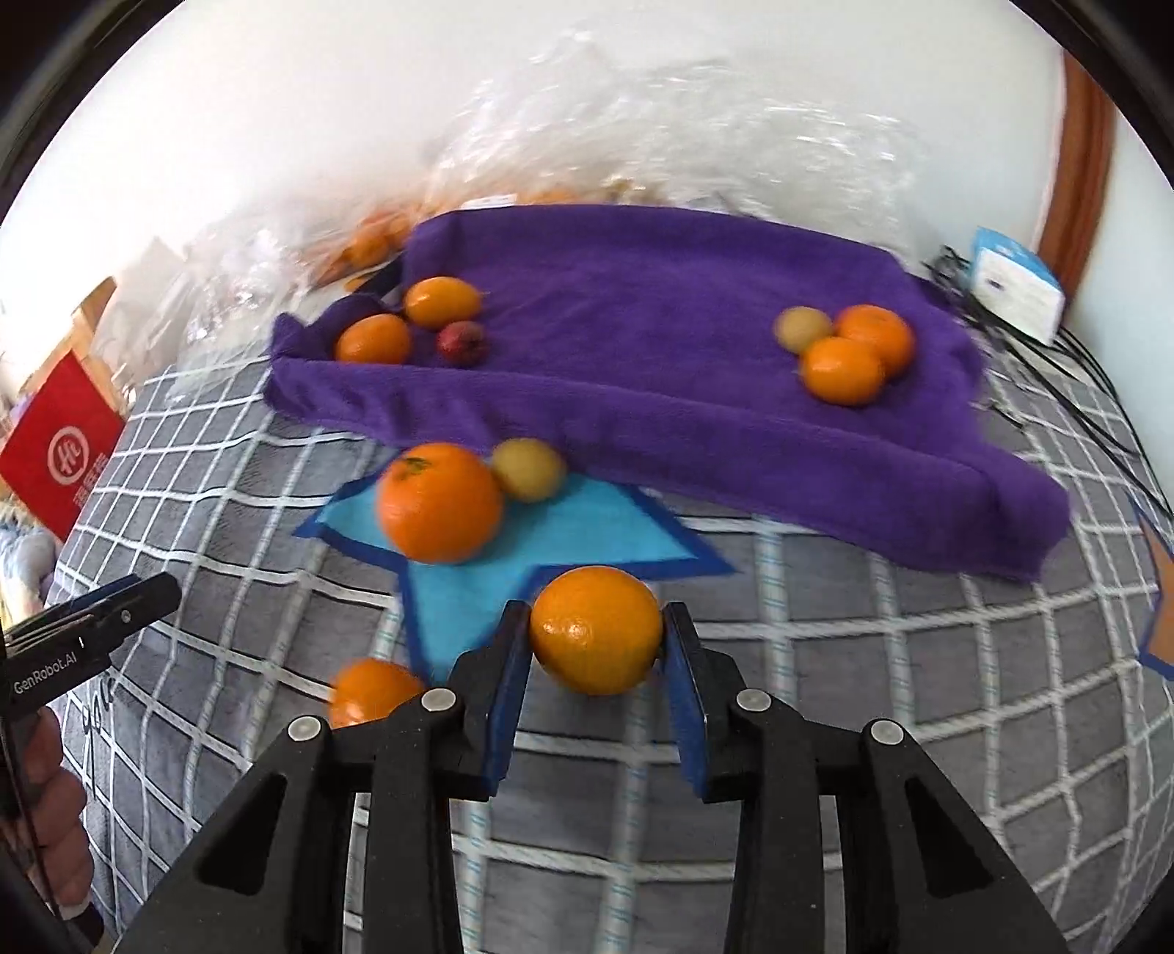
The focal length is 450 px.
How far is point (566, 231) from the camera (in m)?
0.279
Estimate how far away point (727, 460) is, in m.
0.143
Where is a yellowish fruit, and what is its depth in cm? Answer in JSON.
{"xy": [527, 467], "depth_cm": 15.4}
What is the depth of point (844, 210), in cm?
28.5
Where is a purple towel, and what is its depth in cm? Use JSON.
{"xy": [660, 309], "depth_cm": 23.2}
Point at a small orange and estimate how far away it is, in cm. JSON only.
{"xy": [370, 690], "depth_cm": 10.4}
